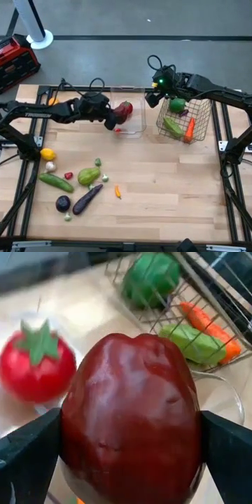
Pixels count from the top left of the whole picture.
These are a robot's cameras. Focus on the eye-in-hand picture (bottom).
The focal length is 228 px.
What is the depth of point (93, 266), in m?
0.388
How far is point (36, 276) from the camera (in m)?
0.309
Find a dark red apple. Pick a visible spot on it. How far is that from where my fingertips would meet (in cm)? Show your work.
Where the fingertips would meet: at (125, 419), depth ≈ 11.0 cm
Dark red apple: at (130, 416), depth ≈ 8.2 cm
Ahead = object depth - fingertip depth = 8.2 - 11.0 = -2.8 cm
Right of the fingertips ≈ -0.1 cm
Down from the fingertips ≈ -0.6 cm
Distance = √(ahead² + right² + down²) = √((-2.8)² + (-0.1)² + (-0.6)²) = 2.9 cm
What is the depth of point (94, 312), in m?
0.336
